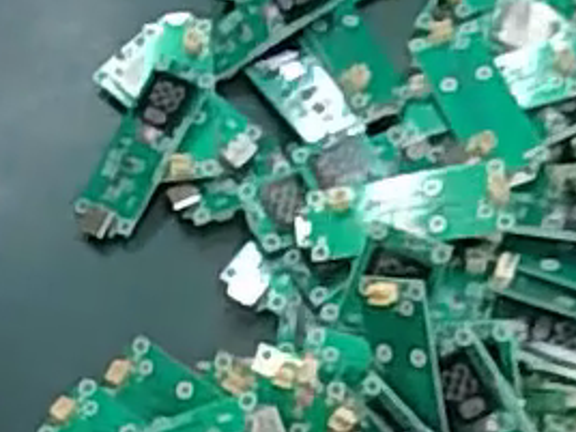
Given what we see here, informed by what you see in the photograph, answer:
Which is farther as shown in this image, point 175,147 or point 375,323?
point 175,147

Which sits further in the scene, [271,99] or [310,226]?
[271,99]

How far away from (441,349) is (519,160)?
0.07 m

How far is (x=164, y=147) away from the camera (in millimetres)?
334

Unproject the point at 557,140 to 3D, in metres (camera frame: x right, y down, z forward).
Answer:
(0.068, -0.019, 0.327)

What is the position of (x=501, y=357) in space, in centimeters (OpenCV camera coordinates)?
(4.6, 3.1, 28.3)

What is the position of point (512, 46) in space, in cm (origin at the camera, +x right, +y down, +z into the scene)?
(6.0, -4.5, 34.5)

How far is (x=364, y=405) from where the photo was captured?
0.29m

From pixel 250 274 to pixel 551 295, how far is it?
7.3cm

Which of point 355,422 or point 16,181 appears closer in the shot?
point 355,422

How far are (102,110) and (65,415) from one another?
3.52 inches

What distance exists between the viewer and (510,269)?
302 millimetres

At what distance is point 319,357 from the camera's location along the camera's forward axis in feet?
0.99

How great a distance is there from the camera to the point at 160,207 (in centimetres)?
33.4

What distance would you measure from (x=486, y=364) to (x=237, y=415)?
0.193ft

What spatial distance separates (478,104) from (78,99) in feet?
0.36

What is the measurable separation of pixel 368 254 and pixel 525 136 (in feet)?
0.21

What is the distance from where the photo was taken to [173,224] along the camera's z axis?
1.095ft

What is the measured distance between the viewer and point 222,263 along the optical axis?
32.8cm

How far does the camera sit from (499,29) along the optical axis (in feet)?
1.14

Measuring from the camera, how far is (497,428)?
0.28 metres
